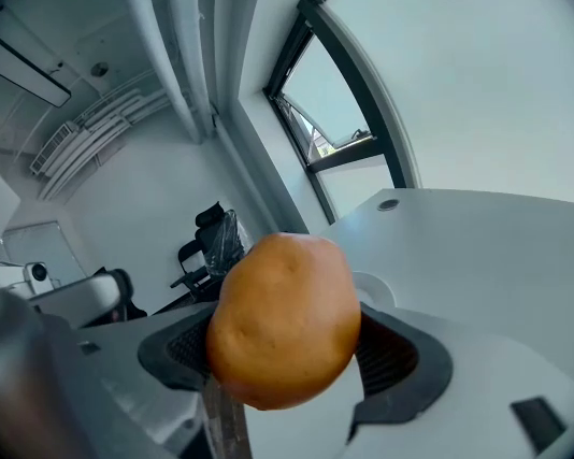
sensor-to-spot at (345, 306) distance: 6.5 centimetres
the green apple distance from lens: Not found
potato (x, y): (284, 320)
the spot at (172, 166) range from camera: 195.1 centimetres
